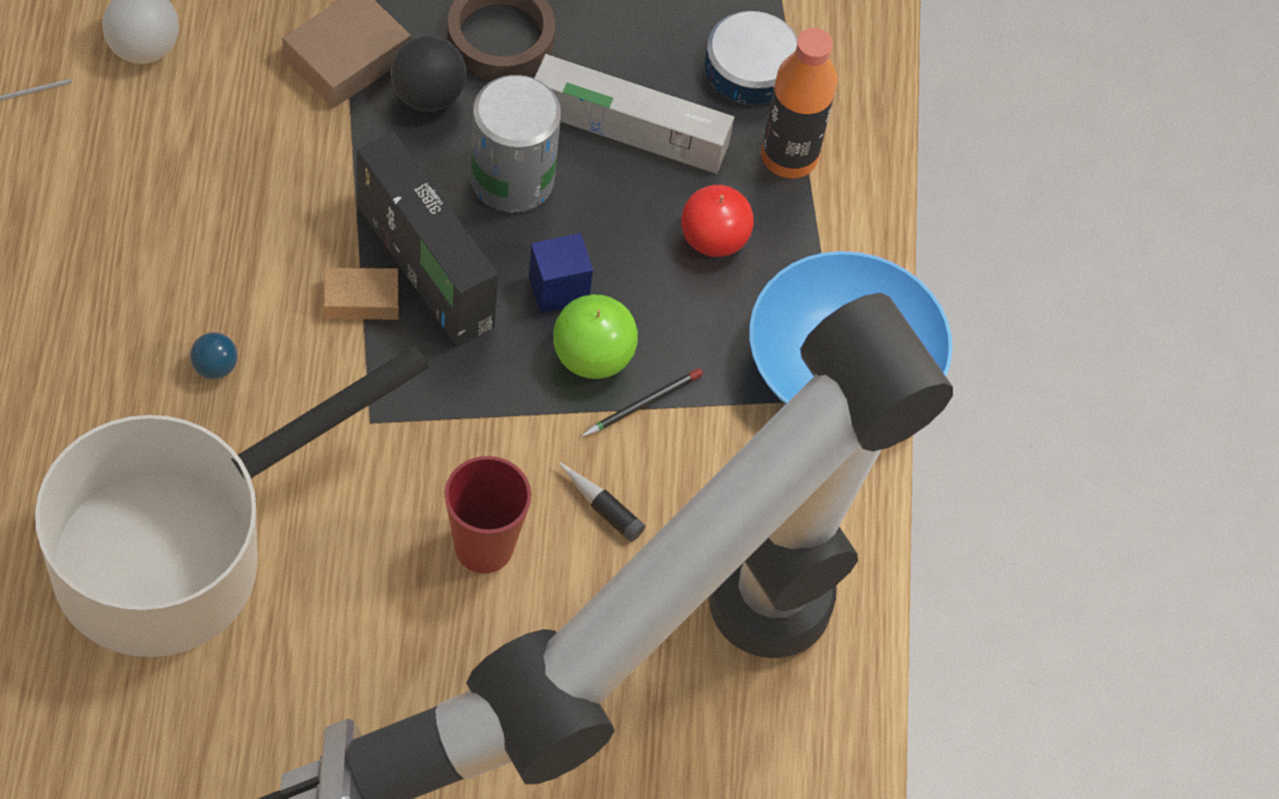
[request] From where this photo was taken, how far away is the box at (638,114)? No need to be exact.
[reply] 2.5 m.
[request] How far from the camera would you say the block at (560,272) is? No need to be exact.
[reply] 2.4 m.
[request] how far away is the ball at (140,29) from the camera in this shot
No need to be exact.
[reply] 2.5 m.
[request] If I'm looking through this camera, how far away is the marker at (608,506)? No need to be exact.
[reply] 2.3 m.
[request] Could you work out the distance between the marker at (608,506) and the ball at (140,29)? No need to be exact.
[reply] 0.6 m.
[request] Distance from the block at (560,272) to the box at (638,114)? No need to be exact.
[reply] 0.2 m.
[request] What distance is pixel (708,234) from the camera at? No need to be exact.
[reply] 2.4 m.
